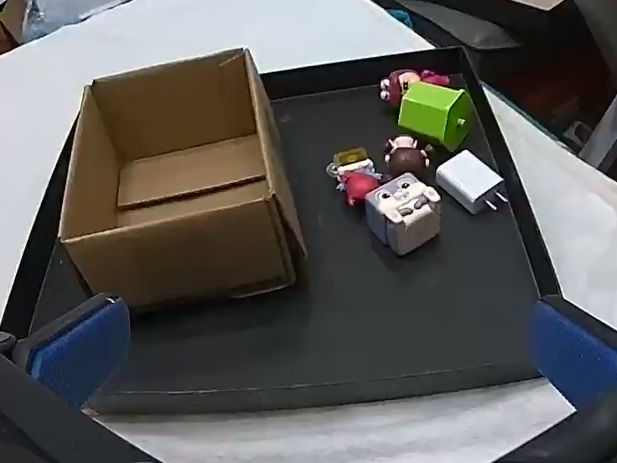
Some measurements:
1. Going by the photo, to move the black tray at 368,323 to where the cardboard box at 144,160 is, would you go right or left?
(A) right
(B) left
(B)
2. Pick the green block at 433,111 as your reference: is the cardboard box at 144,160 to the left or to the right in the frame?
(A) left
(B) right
(A)
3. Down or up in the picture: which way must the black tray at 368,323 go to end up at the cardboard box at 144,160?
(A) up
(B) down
(A)
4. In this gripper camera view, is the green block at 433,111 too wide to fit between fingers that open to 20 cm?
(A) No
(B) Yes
(A)
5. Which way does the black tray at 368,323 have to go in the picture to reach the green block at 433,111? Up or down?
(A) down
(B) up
(B)
